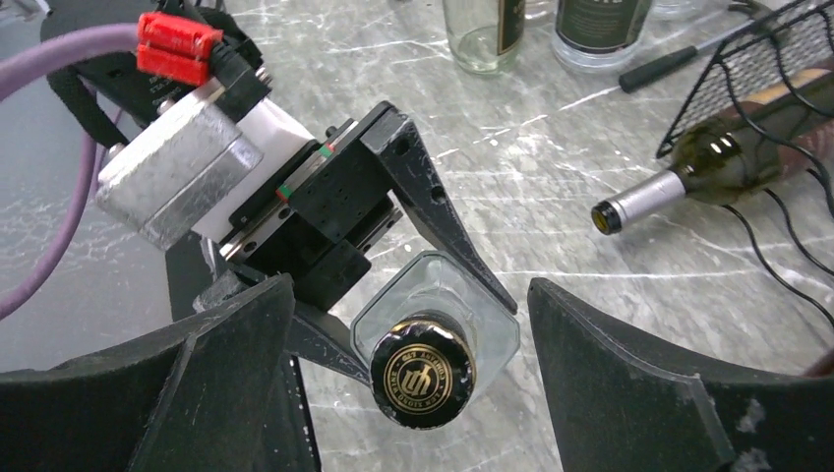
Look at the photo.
Turn the image upside down: which of the bottle at (728, 161) or the black cap at (424, 361) would now appear higher? Format: JSON
Answer:
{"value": "the black cap"}
To bring the camera into contact with one of the black cap at (424, 361) or the bottle at (728, 161), which needs less travel? Format: JSON
Answer:
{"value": "the black cap"}
Moving straight at a fixed speed, which of the bottle at (728, 161) or the black cap at (424, 361) would take the camera more seconds to touch? Format: JSON
Answer:
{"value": "the bottle"}
If the bottle at (728, 161) were moved slightly leftward in the frame, would it get farther from the black cap at (424, 361) in the image? Format: JSON
Answer:
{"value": "no"}
Scanning the image left to right, which of the bottle at (728, 161) or the black cap at (424, 361) would the arm reach last? Format: JSON
Answer:
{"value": "the bottle"}
Reading the picture downward from its upper edge, which comes last, the bottle at (728, 161) or the black cap at (424, 361)? Format: JSON
Answer:
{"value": "the black cap"}
